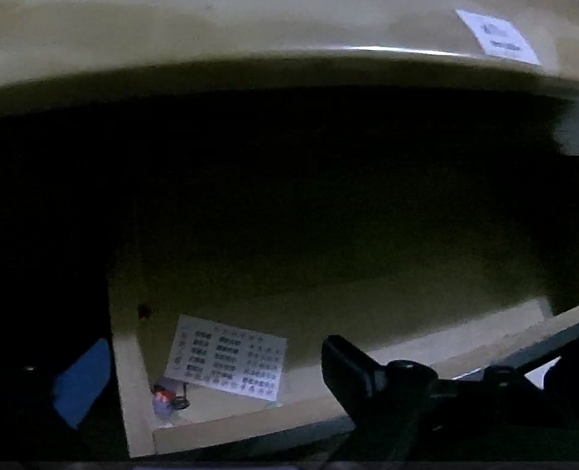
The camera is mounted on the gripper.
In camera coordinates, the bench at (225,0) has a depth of 14.9 centimetres.
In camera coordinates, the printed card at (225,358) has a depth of 33.8 centimetres.
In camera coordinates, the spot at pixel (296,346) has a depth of 35.7 centimetres.
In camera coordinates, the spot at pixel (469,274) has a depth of 43.3 centimetres.
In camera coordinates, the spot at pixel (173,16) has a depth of 13.8 centimetres.
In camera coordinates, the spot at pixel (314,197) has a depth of 42.7 centimetres.
